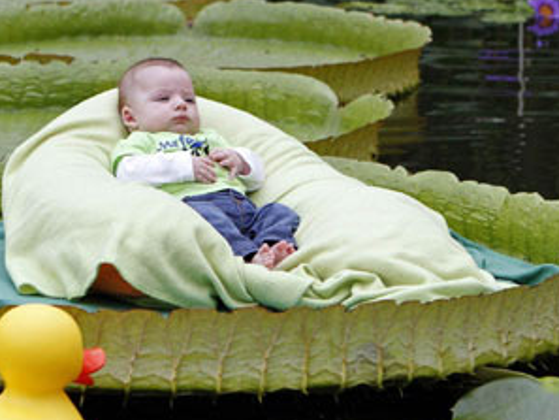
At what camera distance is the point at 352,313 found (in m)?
2.38

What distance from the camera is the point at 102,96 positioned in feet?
10.9

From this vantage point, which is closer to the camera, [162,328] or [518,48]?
[162,328]

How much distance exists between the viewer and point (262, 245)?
9.45 feet

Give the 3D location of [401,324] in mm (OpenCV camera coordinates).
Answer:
(184, 173, 2400)

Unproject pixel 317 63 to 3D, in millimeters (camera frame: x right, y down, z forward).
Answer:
(129, -505, 5472)

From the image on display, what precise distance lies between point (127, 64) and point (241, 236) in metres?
1.62

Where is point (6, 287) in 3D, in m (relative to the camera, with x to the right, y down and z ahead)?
(-0.48, 0.14, 2.83)

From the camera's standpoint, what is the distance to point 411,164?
14.7 ft

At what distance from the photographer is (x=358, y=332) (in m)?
2.40

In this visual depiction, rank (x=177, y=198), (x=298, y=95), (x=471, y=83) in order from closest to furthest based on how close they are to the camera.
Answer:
(x=177, y=198), (x=298, y=95), (x=471, y=83)

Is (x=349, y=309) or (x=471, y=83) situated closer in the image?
(x=349, y=309)

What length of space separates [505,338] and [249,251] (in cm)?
59

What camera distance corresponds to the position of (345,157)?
3847 mm

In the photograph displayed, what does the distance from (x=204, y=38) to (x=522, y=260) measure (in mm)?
2867

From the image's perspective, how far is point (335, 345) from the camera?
2.40 metres

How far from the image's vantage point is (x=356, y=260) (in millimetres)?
2678

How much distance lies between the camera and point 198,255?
8.61 feet

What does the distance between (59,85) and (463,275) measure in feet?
6.48

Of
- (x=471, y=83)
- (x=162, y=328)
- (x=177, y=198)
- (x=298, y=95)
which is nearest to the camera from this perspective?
(x=162, y=328)

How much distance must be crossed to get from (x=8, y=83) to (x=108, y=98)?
114 cm

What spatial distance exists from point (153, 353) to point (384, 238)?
0.51m
